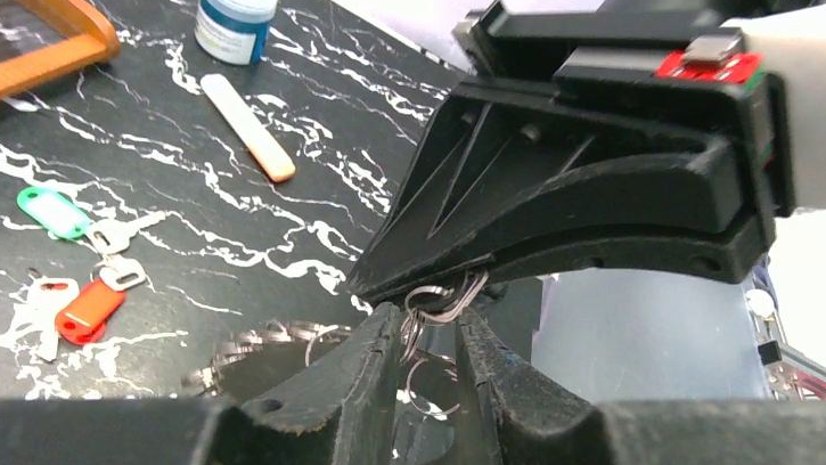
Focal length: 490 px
Q1. Gust hitting the red-headed key near 81,319 on its outward-facing side: would it move left or right in the photo?
A) right
B) left
A1. A)

Q2. To shove the green key near 50,209 toward the middle of the image, which side of it do you press on, right or left?
A) left
B) right
A2. A)

Q3. Of the gripper's right or left sides in the wrist camera view, which one has the red-headed key near 81,319?
A) right
B) left
A3. B)

